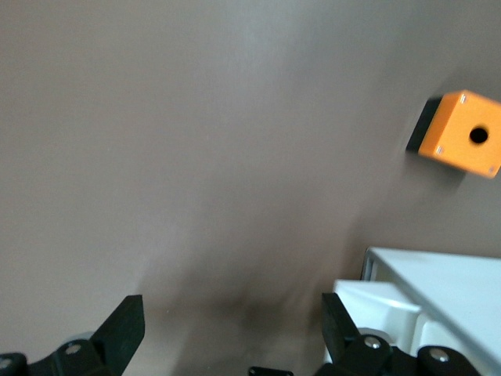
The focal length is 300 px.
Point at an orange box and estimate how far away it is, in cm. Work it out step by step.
Position in the image: (461, 133)
Opposite edges: (450, 165), (475, 93)
Size in pixels = √((475 − 450)² + (165 − 93)²) = 76 px
Real size ≈ 8.0 cm
Distance = focal length × real size ÷ size in pixels = 300 × 8.0 ÷ 76 = 31.6 cm
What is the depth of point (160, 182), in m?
0.399
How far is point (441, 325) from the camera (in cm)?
25.5
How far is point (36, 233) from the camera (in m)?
0.411
